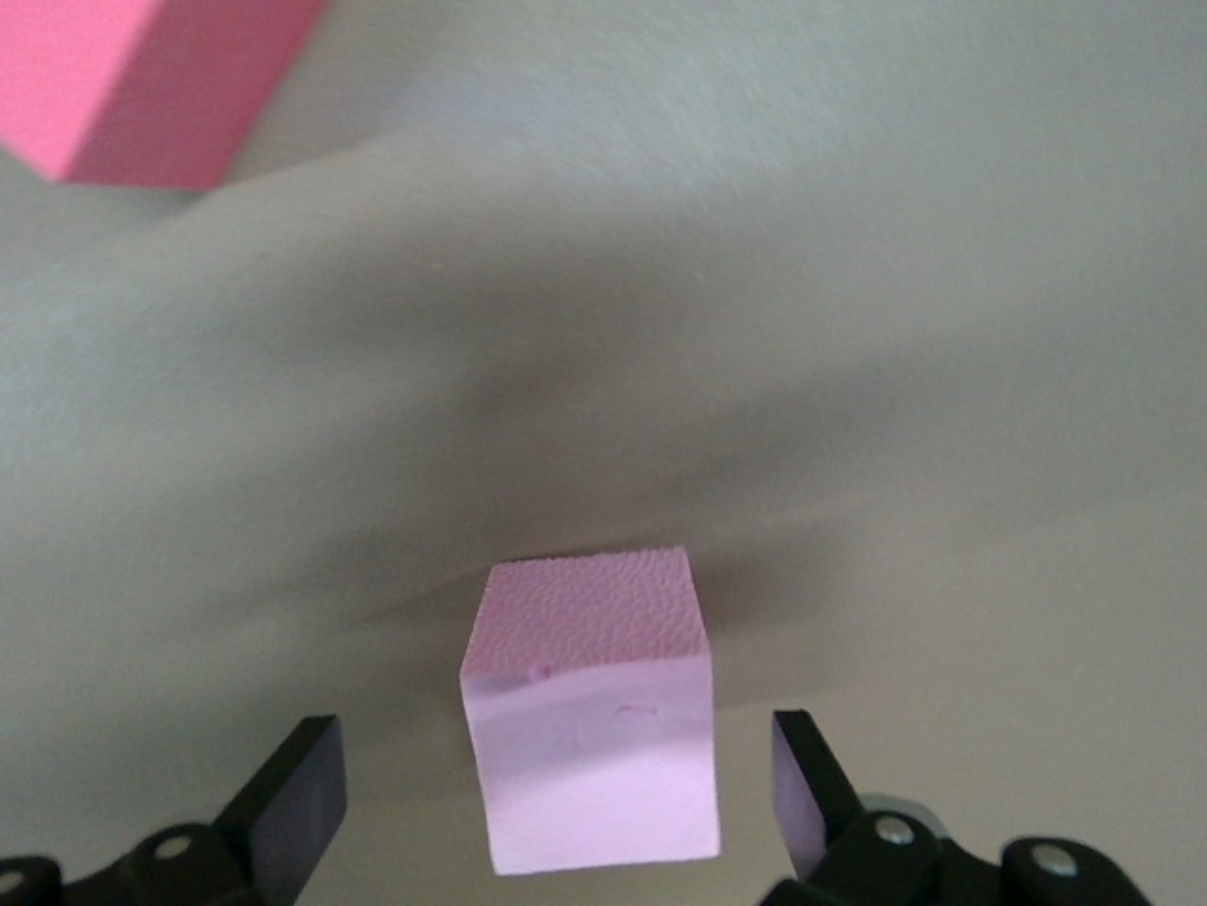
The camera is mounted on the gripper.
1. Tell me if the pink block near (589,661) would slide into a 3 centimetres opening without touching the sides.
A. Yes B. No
B.
